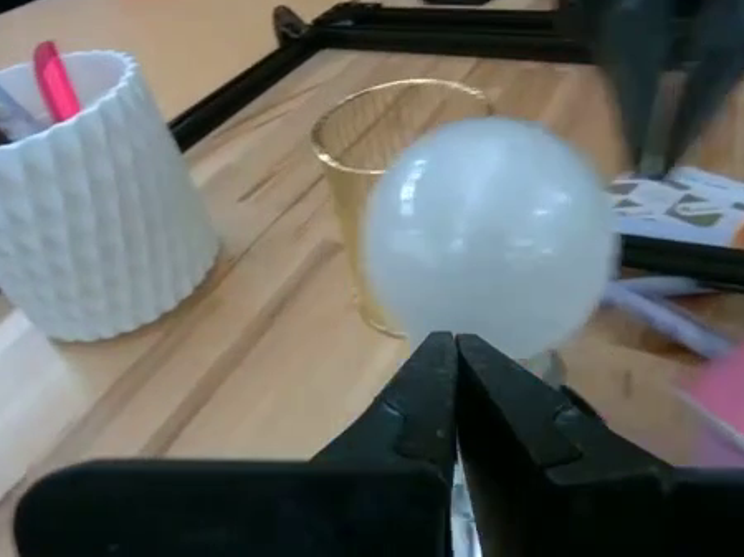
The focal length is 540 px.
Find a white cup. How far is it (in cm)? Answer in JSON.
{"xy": [63, 194], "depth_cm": 23.4}
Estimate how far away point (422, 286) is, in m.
0.120
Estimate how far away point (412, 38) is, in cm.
53.2
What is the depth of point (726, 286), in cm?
25.4
